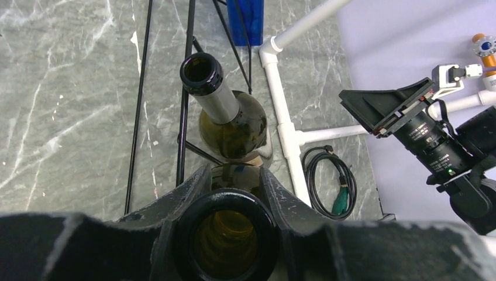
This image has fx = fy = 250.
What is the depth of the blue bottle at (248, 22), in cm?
43.9
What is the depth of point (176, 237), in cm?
7.0
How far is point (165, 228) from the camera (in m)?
0.06
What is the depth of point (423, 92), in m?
0.36
